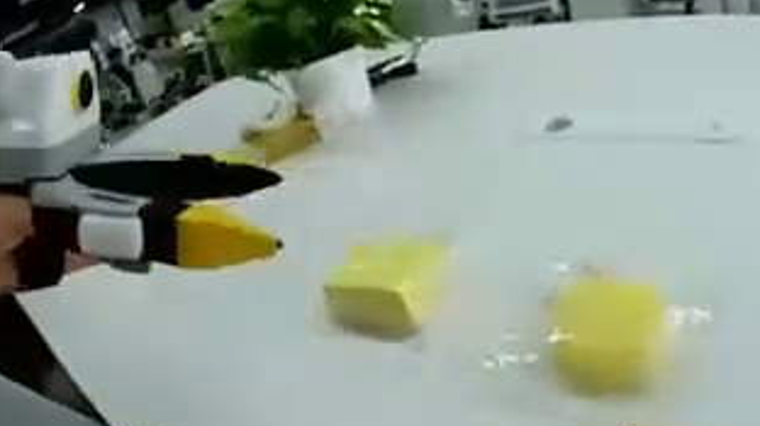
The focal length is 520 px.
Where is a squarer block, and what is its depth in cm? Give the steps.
Position in the image: (388, 286)
Edges: (325, 289), (439, 289)
Span in the image = 439 - 325 = 114 px
Actual span ≈ 9.6 cm
Distance = focal length × actual span / span in the image = 520 × 9.6 / 114 = 43.8 cm
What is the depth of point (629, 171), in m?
0.502
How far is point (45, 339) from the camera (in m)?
0.608
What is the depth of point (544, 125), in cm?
66.4
